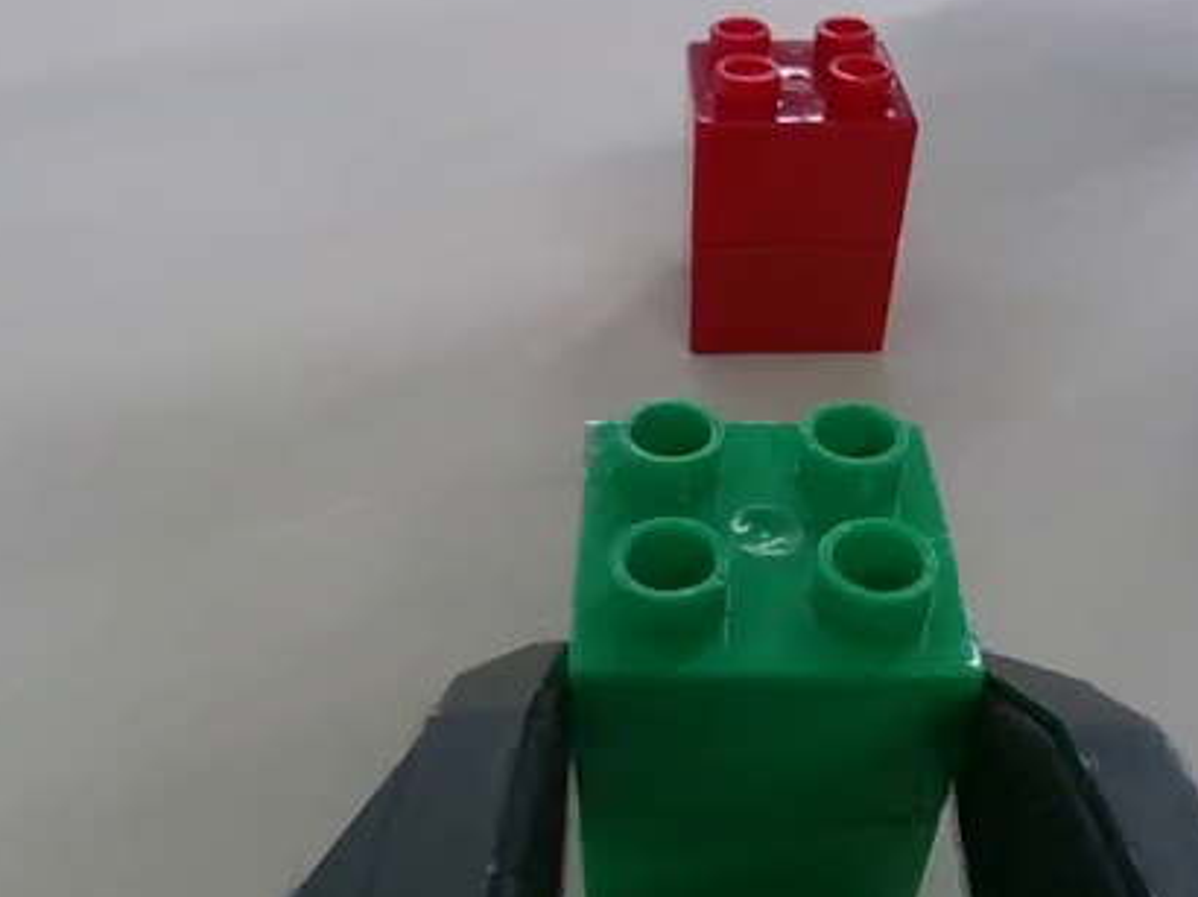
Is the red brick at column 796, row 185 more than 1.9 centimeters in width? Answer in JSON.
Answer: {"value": true}
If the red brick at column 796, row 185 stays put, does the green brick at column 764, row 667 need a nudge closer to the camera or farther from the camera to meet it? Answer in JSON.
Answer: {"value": "farther"}
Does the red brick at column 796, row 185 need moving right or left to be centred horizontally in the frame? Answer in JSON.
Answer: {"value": "left"}
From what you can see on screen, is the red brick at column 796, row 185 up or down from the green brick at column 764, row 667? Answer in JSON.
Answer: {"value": "up"}
